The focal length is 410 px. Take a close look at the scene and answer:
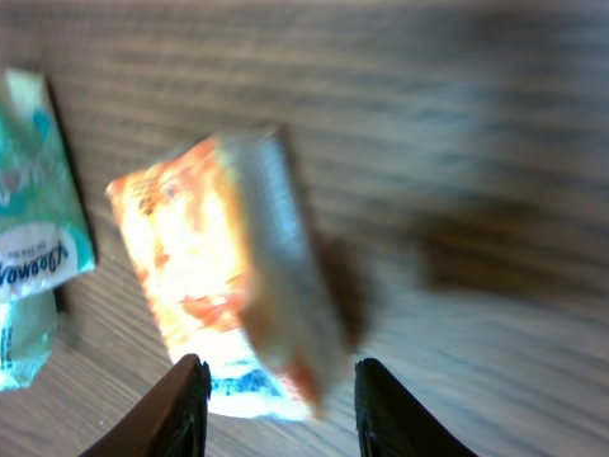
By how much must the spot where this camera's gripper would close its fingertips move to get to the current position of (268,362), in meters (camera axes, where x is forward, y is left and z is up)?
(0.014, 0.006, -0.001)

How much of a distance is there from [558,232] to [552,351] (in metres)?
0.03

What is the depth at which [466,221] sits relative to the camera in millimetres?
102

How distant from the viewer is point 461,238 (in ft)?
0.34

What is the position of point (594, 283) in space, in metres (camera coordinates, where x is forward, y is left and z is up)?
(0.094, -0.065, -0.012)

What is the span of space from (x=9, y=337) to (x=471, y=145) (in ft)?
0.58

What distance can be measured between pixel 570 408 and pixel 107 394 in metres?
0.18

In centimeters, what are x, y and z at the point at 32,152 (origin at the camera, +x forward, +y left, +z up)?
(13.7, 9.3, 2.6)

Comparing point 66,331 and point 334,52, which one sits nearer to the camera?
point 334,52

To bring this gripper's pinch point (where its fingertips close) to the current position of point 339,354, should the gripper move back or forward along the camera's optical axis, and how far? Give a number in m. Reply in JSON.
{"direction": "forward", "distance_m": 0.032}

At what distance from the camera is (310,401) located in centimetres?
11.4

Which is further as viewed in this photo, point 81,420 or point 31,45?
point 81,420

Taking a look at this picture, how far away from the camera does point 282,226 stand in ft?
0.38

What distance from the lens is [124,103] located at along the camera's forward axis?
134 mm

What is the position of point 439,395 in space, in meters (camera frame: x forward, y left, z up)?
(0.118, -0.039, -0.048)

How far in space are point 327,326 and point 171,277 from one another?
0.05 m

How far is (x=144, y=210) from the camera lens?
0.12 metres

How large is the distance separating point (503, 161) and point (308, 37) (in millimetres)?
56

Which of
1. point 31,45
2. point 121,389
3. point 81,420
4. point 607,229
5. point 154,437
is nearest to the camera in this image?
point 154,437

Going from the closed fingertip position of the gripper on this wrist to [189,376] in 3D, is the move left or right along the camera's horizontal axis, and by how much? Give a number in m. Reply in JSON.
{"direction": "left", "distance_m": 0.019}

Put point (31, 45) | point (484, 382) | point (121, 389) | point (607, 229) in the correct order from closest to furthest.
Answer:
point (607, 229) → point (484, 382) → point (31, 45) → point (121, 389)

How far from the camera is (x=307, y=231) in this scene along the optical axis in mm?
120

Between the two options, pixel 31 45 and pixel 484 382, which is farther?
pixel 31 45

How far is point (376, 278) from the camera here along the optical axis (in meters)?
0.12

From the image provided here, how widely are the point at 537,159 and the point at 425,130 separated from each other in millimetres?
25

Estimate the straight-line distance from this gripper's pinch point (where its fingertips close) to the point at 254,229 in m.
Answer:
0.04

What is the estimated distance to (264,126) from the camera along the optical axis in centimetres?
11.6
